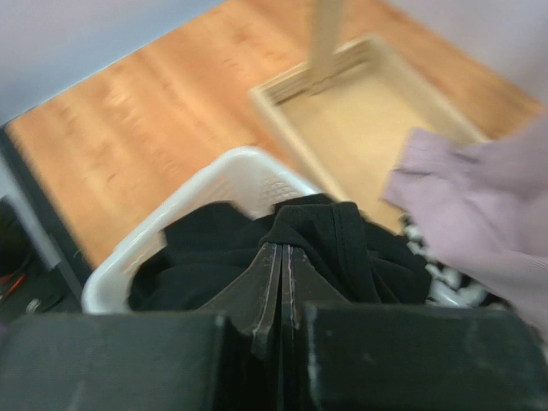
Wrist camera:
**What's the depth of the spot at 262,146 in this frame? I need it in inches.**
around 23.0 inches

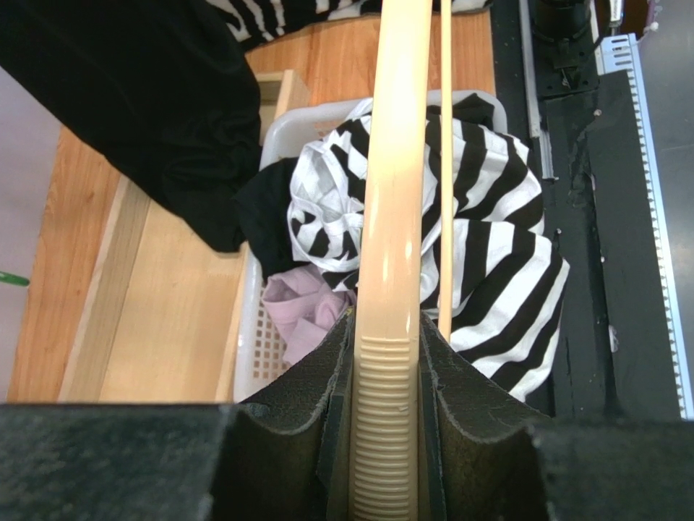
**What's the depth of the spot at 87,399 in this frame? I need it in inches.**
around 25.0 inches

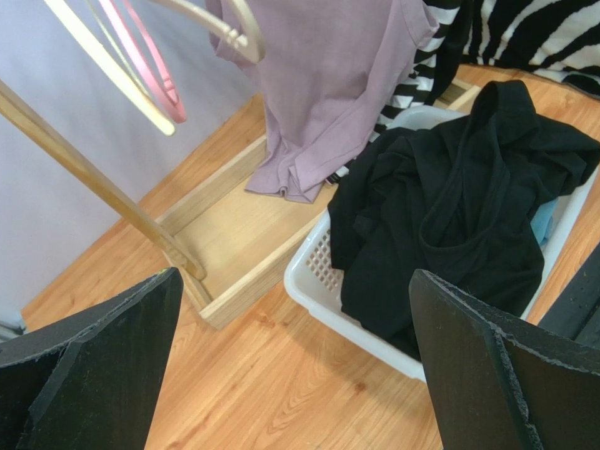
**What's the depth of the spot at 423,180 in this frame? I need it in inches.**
around 17.1 inches

